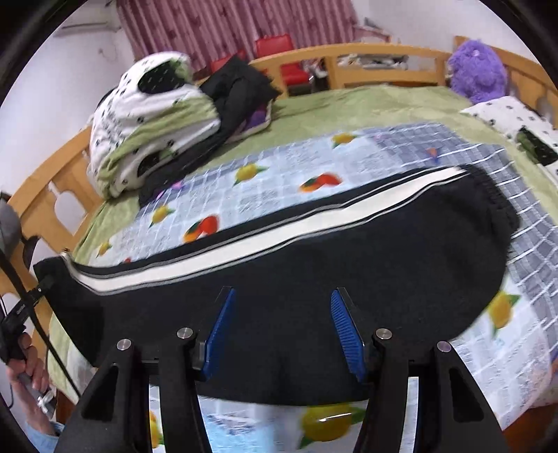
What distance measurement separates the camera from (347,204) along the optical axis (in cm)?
31.8

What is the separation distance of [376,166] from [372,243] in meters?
0.215

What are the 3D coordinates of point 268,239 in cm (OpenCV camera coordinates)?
(-2.2, 0.2, 32.2)

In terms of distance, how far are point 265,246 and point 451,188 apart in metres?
0.307

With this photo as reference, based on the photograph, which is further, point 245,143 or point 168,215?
point 245,143

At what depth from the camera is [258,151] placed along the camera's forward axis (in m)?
0.569

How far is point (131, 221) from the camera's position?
545 mm

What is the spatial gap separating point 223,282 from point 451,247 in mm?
306

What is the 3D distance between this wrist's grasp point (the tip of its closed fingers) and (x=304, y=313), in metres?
0.104

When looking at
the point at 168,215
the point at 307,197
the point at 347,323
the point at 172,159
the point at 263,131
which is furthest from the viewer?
the point at 263,131

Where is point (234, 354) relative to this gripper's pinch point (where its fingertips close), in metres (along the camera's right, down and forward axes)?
(-0.055, 0.093, 0.080)

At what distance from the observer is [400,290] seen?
0.208 metres

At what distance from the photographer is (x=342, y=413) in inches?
6.03

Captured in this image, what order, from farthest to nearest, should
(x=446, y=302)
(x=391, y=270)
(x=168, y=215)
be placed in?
(x=168, y=215), (x=391, y=270), (x=446, y=302)

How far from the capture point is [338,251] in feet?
0.865

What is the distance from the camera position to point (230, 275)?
0.295 meters

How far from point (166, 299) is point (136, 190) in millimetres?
634

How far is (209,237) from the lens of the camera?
36.5 cm

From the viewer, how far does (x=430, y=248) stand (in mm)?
220

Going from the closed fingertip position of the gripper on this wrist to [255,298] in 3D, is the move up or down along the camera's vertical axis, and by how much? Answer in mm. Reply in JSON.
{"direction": "down", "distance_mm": 38}

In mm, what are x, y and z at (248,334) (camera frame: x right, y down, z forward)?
(-39, 108, 223)

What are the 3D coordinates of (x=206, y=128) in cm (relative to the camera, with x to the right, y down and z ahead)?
(-23.8, -34.0, 57.8)

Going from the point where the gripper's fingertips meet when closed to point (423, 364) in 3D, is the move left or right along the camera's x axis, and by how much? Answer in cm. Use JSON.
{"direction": "right", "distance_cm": 5.1}

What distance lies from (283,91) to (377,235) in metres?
0.905

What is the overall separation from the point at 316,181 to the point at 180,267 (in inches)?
11.63

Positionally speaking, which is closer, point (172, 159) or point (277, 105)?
point (172, 159)

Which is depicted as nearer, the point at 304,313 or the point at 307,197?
the point at 304,313
